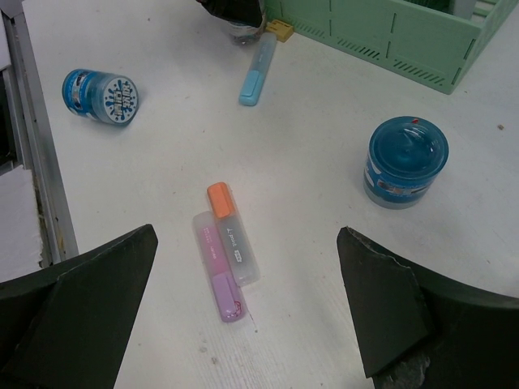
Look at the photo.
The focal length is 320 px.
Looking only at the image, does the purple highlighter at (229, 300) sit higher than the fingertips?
No.

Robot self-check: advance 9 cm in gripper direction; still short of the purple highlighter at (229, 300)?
no

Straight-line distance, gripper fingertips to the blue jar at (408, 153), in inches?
Around 7.4 in to the blue jar at (408, 153).

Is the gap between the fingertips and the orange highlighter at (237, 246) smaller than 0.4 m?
yes

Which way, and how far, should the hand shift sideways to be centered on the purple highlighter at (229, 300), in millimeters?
23 mm left, roughly.

